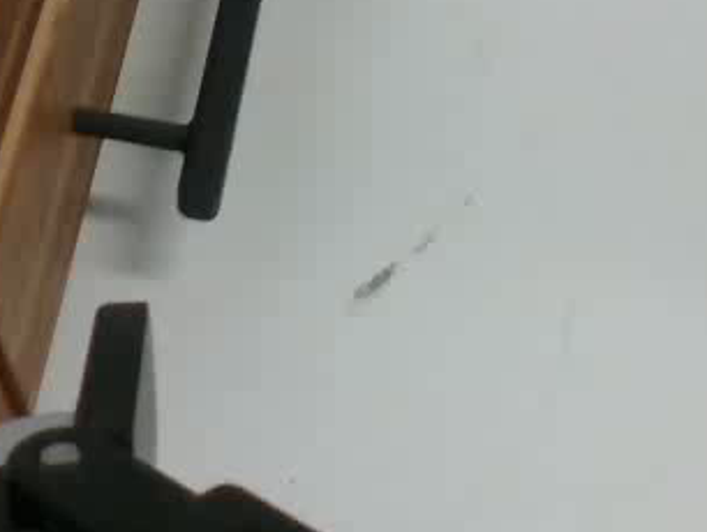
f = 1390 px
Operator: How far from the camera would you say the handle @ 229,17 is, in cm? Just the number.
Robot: 48.9
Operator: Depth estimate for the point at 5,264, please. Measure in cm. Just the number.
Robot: 40.2
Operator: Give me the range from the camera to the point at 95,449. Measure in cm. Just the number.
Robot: 13.4
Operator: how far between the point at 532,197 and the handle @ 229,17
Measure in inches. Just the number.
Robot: 5.3
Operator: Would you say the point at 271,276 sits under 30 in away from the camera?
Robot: yes
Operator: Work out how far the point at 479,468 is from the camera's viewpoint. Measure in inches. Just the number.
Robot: 18.9
